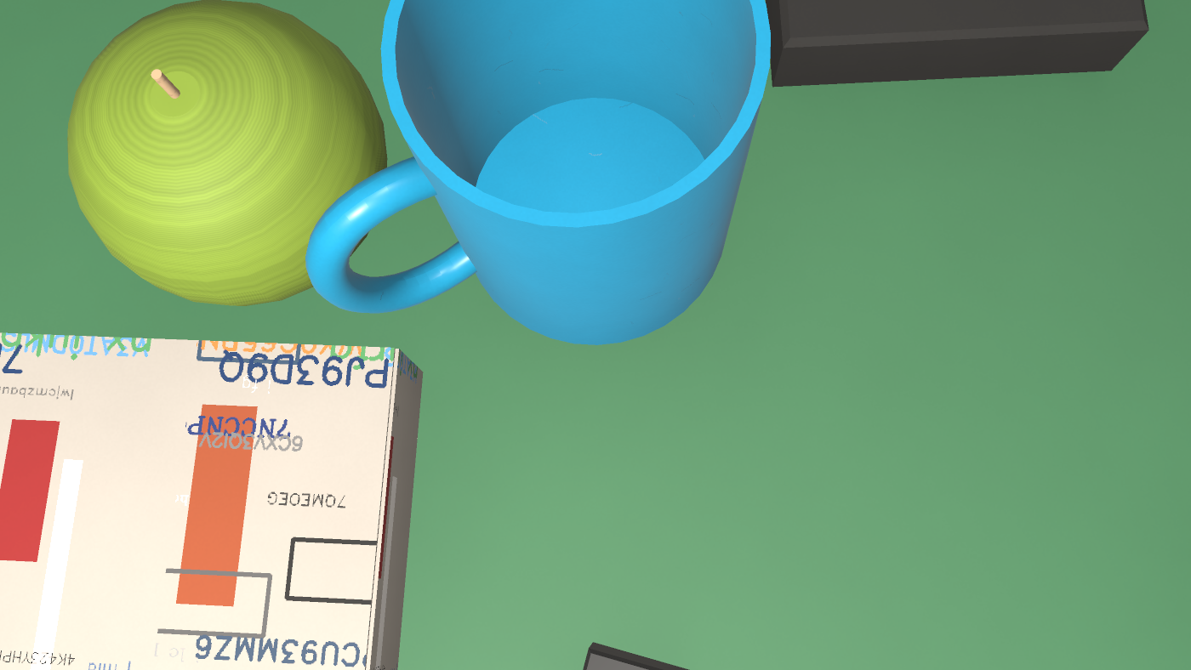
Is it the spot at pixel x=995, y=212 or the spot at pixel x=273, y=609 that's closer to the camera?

spot at pixel x=273, y=609

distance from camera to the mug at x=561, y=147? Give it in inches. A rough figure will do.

13

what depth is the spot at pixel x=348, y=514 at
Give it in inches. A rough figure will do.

11

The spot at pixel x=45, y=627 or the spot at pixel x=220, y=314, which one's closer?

spot at pixel x=45, y=627

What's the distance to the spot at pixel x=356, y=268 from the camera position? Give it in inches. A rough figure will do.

13

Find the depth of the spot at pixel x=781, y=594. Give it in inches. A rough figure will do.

12

